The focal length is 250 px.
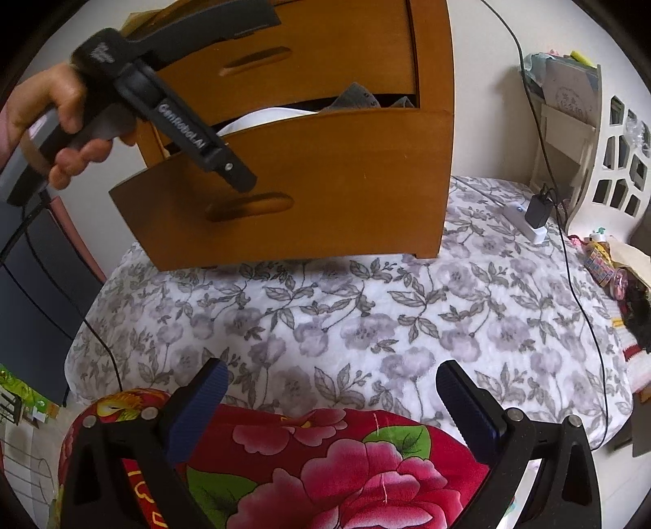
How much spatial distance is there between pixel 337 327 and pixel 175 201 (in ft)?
0.885

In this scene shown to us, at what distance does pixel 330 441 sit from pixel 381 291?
278mm

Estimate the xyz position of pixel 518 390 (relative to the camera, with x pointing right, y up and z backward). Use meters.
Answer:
(0.251, -0.138, -0.240)

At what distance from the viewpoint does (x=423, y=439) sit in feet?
0.468

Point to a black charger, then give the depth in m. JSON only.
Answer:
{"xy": [533, 220], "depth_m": 0.383}

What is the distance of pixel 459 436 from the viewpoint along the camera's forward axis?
0.742 feet

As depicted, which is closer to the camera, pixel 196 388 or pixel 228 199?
pixel 196 388

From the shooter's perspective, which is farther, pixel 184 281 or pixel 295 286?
pixel 184 281

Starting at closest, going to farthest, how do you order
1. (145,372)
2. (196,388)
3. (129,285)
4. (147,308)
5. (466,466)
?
(196,388) → (466,466) → (145,372) → (147,308) → (129,285)

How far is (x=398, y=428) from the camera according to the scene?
0.151 meters

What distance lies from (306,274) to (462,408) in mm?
368

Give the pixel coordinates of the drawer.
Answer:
(310, 196)

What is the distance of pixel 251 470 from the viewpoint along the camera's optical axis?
0.109 metres

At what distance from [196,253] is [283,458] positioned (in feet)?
0.878

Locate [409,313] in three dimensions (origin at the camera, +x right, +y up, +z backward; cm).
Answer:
(11.7, -3.9, -35.0)

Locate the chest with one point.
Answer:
[346,53]

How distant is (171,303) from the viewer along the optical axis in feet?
1.439

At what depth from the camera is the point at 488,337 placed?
0.299 meters

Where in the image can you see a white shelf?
(610, 163)

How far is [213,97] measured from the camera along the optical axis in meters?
0.241

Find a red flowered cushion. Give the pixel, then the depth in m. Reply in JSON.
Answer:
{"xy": [346, 459], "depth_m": 0.120}

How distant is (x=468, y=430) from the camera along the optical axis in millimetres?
76
